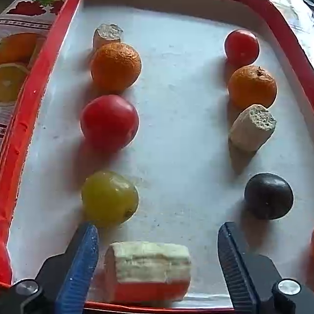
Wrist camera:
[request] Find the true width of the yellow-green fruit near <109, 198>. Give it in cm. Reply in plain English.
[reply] The breadth of the yellow-green fruit near <109, 198> is about 2.7 centimetres.
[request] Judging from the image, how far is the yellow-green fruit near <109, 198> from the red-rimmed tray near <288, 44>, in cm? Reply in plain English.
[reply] As the crow flies, the yellow-green fruit near <109, 198> to the red-rimmed tray near <288, 44> is 22.9 centimetres.
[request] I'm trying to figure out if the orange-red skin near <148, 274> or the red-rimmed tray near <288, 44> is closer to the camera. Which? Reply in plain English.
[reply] Looking at the orange-red skin near <148, 274> and the red-rimmed tray near <288, 44>, the camera sits closer to the orange-red skin.
